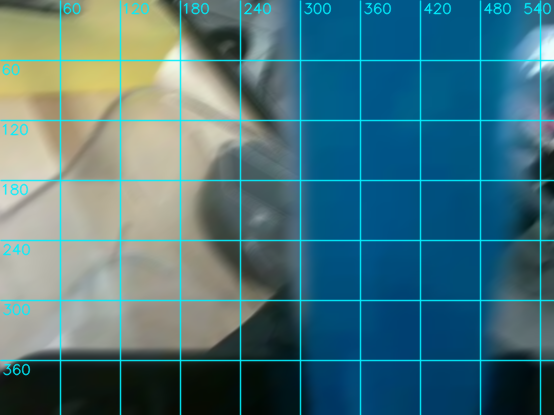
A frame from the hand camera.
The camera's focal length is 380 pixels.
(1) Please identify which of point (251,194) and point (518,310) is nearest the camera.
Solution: point (251,194)
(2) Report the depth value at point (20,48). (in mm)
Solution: 272
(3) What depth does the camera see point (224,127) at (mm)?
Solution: 404
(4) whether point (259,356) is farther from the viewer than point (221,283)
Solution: No.
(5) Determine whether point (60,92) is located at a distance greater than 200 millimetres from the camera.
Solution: Yes.
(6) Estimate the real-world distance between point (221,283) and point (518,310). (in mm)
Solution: 2585
